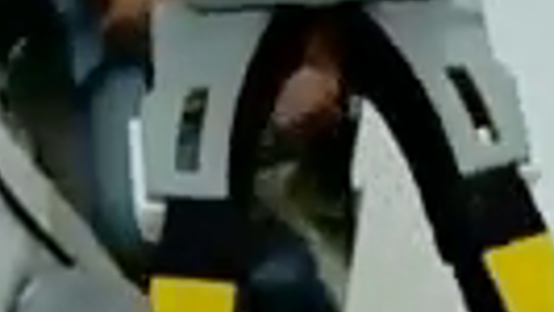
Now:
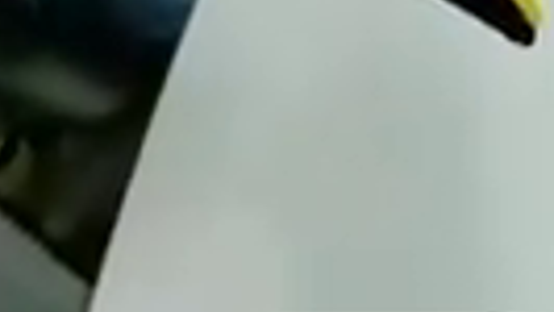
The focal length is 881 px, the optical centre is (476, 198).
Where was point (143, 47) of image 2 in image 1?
hidden
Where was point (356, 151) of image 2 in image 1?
out of view
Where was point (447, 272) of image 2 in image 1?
out of view
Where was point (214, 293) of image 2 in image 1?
out of view
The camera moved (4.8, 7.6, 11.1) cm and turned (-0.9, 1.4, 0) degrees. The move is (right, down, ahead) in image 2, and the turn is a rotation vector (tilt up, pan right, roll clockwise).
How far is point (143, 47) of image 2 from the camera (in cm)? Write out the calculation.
Match in image 1: hidden, so can't triangulate
Estimated depth ≈ 87.5 cm
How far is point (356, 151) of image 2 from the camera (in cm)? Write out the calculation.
Match in image 1: out of view, so can't triangulate
Estimated depth ≈ 31.1 cm
